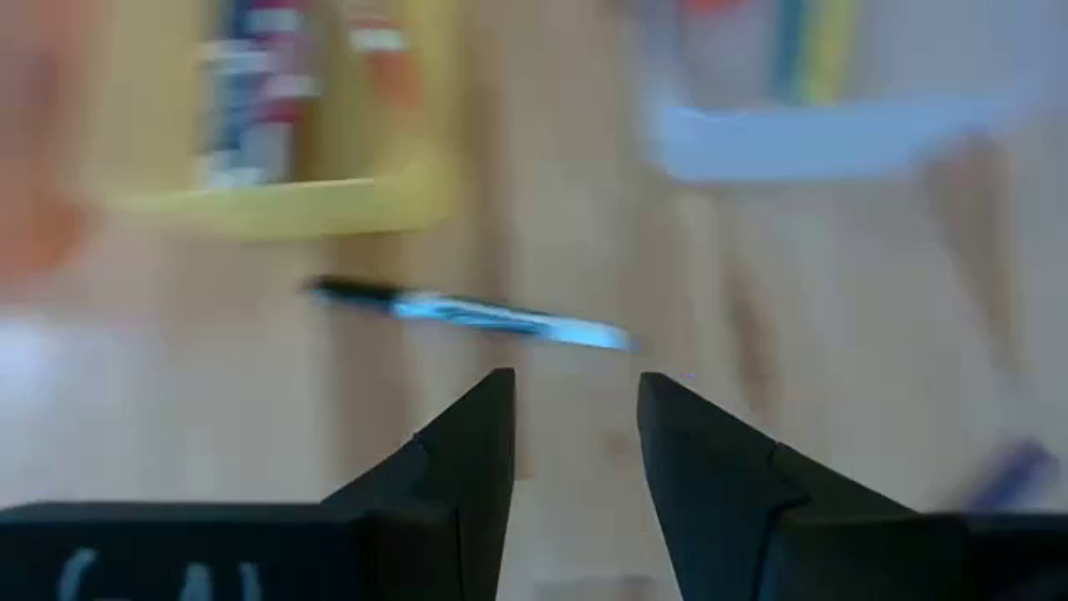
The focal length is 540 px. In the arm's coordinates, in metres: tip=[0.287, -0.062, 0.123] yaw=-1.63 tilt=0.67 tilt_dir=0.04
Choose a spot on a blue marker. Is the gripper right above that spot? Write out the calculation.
Blue marker: at (406, 303)
Going straight down, the gripper lands at: (586, 442)
Error right in the picture ≈ -0.078 m
Error up in the picture ≈ 0.062 m
Picture right, in the arm's axes = (cos(yaw), sin(yaw)) = (cos(-1.63), sin(-1.63)) = (-0.059, -0.998)
Picture up, in the arm's axes = (-sin(yaw), cos(yaw)) = (0.998, -0.059)
Move = error right × picture right + error up × picture up = -0.078 × (-0.059, -0.998) + 0.062 × (0.998, -0.059) = (0.066, 0.074) m
Target = tip + move = (0.287, -0.062) + (0.066, 0.074) = (0.353, 0.012) m
Length of the move = √(0.066² + 0.074²) = 0.099 m
Lined up (within 0.02 m)? 0.099 ≥ 0.02, so no
